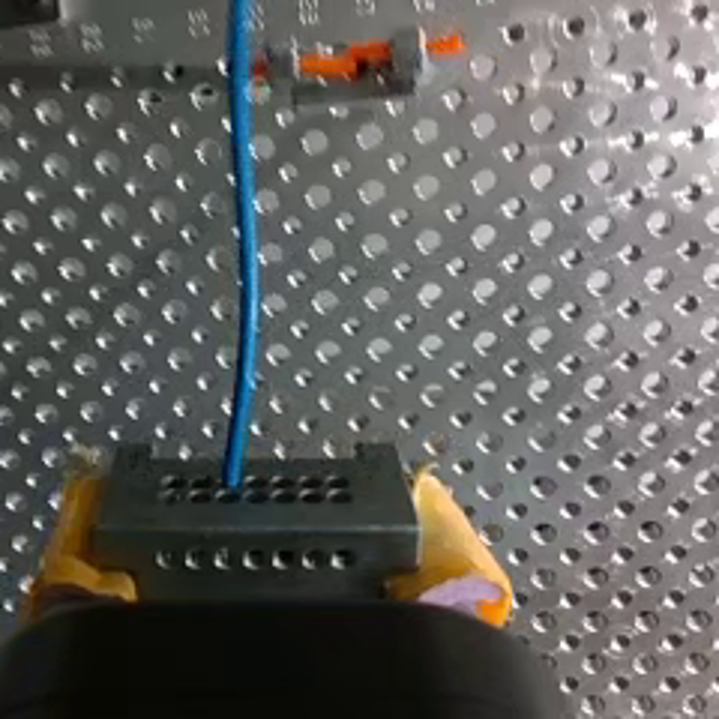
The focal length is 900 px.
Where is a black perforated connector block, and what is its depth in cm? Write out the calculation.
Position in the image: (304, 534)
Endpoints: (97, 521), (414, 521)
Apparent size = 414 - 97 = 317 px
Physical size ≈ 4.1 cm
Distance from the camera = focal length × physical size / apparent size = 900 × 4.1 / 317 = 11.6 cm
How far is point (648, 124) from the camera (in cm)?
31.5
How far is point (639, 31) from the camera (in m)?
0.307
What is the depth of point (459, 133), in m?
0.324
